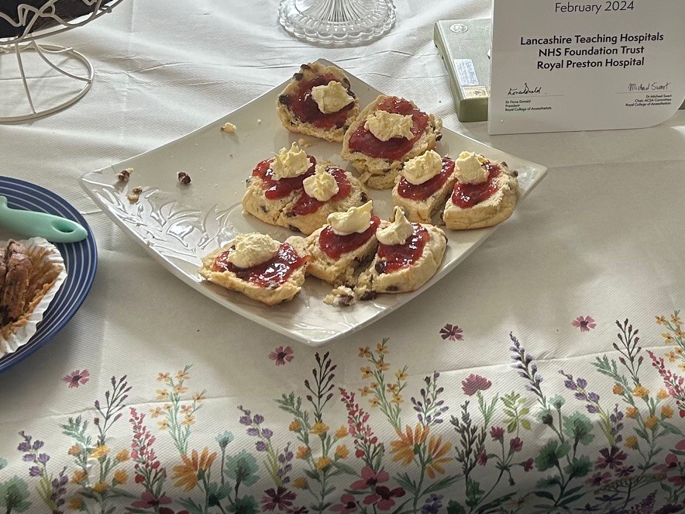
[request] camera to the white plate located at (223, 215) distance pls
1. 19 inches
2. 28 inches
3. 41 inches
[reply] 3
